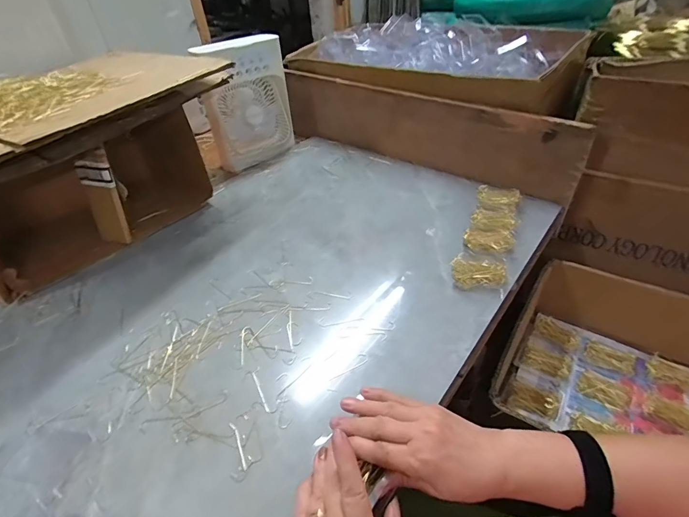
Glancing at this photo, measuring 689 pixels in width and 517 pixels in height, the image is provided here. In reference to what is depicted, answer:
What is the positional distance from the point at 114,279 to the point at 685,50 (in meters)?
1.686

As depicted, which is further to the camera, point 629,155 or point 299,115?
point 299,115

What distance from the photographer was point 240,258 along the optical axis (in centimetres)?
61.6

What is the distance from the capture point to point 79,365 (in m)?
0.474

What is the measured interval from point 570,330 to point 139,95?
0.802 m

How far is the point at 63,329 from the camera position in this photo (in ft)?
1.711

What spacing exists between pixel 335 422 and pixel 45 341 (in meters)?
0.416

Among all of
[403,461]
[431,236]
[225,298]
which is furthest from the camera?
[431,236]

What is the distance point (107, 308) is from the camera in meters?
0.549

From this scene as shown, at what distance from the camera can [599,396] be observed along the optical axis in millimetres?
602

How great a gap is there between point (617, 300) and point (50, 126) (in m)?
0.877

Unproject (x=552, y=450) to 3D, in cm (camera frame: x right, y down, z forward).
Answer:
(18.3, 16.8, 33.3)

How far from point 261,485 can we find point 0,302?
0.505 m

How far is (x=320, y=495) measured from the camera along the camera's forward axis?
1.008 feet

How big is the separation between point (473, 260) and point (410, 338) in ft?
0.595

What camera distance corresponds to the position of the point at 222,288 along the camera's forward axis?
0.563 m

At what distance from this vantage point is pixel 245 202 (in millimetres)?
760

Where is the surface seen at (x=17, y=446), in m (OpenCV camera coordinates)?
(-0.342, 0.196, 0.399)

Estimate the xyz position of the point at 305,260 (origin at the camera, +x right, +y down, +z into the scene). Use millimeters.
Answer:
(-62, 3, 596)

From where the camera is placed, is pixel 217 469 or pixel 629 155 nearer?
pixel 217 469

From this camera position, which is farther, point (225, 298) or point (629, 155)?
point (629, 155)

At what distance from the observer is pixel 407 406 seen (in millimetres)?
363

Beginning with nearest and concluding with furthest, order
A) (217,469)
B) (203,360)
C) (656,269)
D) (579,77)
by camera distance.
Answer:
1. (217,469)
2. (203,360)
3. (656,269)
4. (579,77)
